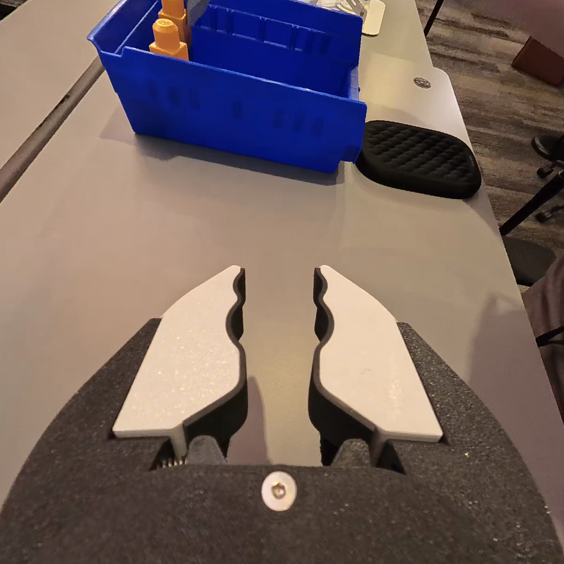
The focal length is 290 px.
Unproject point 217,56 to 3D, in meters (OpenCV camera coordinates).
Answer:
(-0.100, -0.346, 0.456)

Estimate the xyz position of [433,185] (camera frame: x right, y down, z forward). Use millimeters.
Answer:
(205, -130, 396)

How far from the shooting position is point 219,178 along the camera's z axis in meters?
0.361

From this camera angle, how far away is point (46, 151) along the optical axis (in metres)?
0.340

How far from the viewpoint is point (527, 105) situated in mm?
2129

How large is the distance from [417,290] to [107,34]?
0.425m

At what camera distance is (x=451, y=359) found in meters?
0.289

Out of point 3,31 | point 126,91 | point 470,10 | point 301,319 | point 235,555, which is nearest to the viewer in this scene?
point 235,555

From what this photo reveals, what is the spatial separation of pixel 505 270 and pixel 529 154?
2071 mm

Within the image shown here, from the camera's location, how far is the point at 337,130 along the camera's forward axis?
33.2 centimetres

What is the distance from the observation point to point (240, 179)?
0.366 metres

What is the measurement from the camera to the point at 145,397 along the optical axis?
0.068m

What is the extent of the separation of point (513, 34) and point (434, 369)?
13.548 ft

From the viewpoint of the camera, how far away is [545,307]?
388mm

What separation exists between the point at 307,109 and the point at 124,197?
22.2 centimetres

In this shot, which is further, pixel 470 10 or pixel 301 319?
pixel 470 10

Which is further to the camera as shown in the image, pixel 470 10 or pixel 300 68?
pixel 470 10

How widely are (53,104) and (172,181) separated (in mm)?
200

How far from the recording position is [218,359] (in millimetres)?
79

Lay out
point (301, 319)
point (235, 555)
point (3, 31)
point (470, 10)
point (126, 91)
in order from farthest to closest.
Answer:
point (470, 10), point (3, 31), point (126, 91), point (301, 319), point (235, 555)

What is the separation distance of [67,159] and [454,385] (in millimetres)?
428

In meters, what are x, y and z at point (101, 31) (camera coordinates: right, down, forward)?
(-0.182, -0.251, 0.298)
